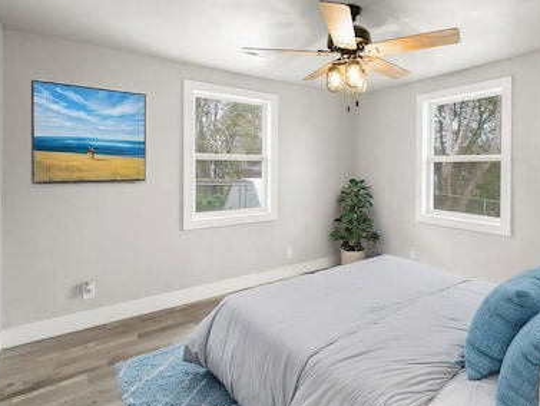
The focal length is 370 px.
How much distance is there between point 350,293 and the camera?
2.41 m

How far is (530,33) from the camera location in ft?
8.30

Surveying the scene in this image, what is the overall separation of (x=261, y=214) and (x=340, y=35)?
2717 mm

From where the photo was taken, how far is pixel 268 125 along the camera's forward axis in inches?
177

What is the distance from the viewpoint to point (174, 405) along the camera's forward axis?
7.91ft

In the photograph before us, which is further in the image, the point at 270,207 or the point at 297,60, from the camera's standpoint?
the point at 270,207

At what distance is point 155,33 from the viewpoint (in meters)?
3.02

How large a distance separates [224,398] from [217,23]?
100.0 inches

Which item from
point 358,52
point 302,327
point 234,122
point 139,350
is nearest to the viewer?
point 302,327

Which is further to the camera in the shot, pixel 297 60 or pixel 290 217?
pixel 290 217

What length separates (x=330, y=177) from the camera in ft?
16.4

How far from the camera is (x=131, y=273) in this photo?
12.5 feet

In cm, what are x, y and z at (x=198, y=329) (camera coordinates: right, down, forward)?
(-44, 82, 264)

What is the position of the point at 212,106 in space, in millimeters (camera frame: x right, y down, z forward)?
(-613, -1099, 4203)

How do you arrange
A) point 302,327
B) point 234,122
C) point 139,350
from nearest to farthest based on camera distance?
point 302,327 < point 139,350 < point 234,122

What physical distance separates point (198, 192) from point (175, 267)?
2.65 ft

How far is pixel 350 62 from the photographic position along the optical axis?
2.37 metres

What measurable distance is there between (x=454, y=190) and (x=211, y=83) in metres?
3.01

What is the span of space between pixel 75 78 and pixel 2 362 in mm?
2242

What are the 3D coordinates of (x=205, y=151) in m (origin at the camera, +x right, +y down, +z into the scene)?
(-0.68, -0.60, 4.22)

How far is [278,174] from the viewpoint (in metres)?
4.56

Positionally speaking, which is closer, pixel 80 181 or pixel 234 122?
pixel 80 181

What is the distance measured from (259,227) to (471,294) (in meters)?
2.68
